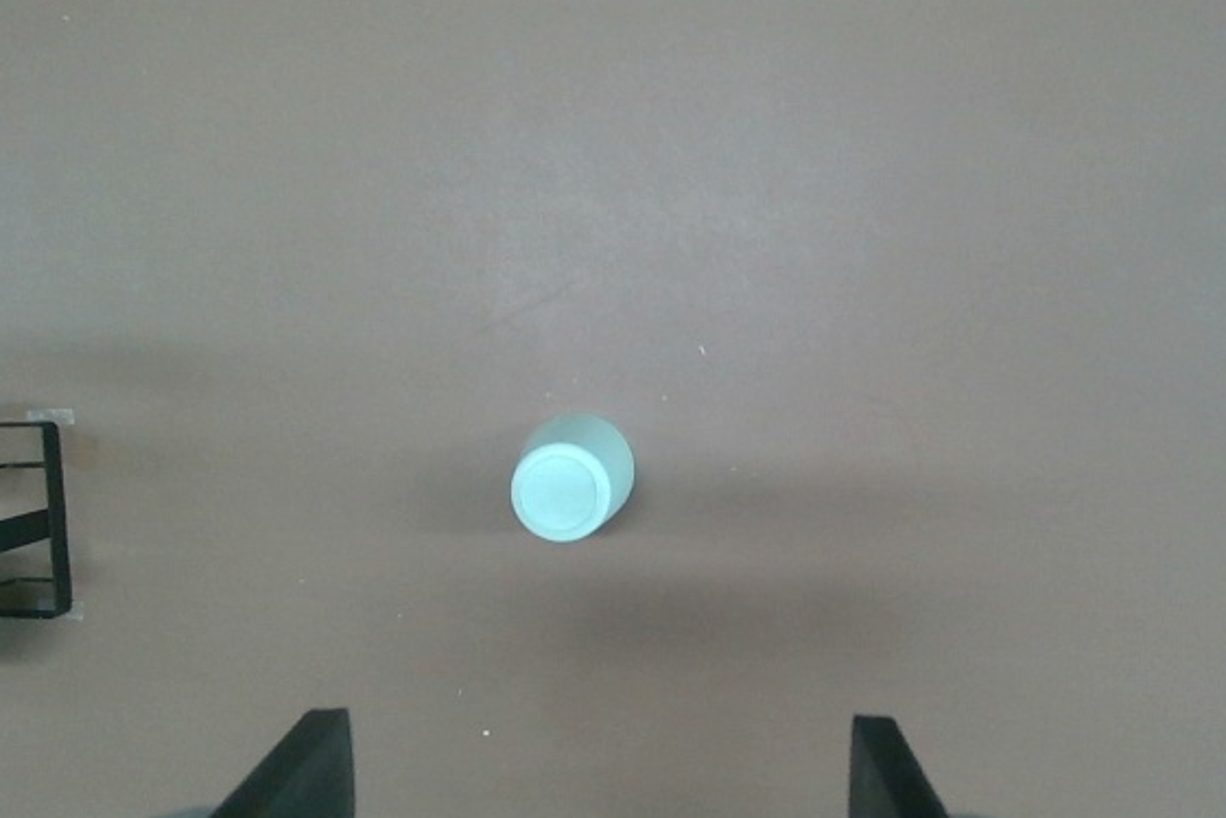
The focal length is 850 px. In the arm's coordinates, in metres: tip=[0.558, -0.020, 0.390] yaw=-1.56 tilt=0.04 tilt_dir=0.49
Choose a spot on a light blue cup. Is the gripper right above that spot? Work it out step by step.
Light blue cup: at (575, 477)
Going straight down, the gripper lands at: (654, 470)
Gap right in the picture ≈ -0.042 m
Gap up in the picture ≈ 0.006 m
Picture right, in the arm's axes = (cos(yaw), sin(yaw)) = (cos(-1.56), sin(-1.56)) = (0.011, -1.000)
Picture up, in the arm's axes = (-sin(yaw), cos(yaw)) = (1.000, 0.011)
Move = gap right × picture right + gap up × picture up = -0.042 × (0.011, -1.000) + 0.006 × (1.000, 0.011) = (0.006, 0.042) m
New position = tip + move = (0.558, -0.020) + (0.006, 0.042) = (0.564, 0.022) m
Length of the move = √(0.006² + 0.042²) = 0.042 m
Lined up (within 0.02 m)? 0.042 ≥ 0.02, so no
